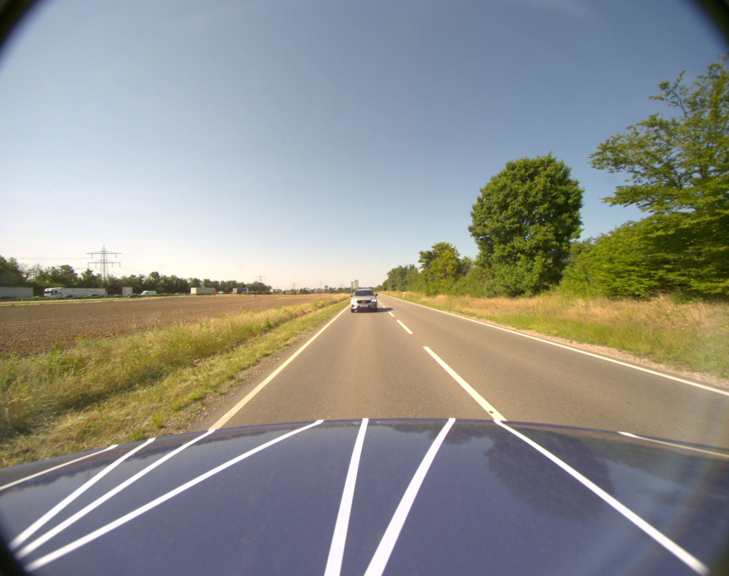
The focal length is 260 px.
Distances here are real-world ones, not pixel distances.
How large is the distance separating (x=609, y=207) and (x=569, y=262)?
642 cm

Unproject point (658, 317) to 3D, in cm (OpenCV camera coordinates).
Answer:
(913, 83, 799)

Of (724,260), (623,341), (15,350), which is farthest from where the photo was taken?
(15,350)

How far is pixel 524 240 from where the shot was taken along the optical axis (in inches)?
582

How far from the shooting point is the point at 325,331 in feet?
34.7

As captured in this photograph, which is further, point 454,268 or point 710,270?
point 454,268

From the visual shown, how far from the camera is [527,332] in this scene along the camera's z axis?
30.3 ft

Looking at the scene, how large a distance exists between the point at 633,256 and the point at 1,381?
16.6 m

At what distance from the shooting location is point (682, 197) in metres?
7.02

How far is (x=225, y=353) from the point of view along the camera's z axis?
23.8 feet

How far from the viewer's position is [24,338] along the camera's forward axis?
11238 mm

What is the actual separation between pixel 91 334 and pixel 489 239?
2231 centimetres

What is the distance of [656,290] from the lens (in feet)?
30.5

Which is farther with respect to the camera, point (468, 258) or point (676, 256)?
point (468, 258)

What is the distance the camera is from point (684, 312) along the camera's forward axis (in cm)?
758

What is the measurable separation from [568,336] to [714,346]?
264cm

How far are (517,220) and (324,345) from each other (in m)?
12.8

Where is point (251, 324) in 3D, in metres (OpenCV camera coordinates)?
(-4.58, 1.32, 10.20)

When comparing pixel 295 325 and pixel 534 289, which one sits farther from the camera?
pixel 534 289

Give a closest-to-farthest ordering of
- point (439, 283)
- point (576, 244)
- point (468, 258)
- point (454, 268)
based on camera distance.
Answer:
point (576, 244)
point (454, 268)
point (439, 283)
point (468, 258)

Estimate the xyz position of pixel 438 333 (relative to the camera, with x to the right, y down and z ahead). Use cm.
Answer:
(266, 155, 936)

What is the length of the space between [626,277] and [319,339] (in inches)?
457

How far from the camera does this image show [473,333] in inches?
360
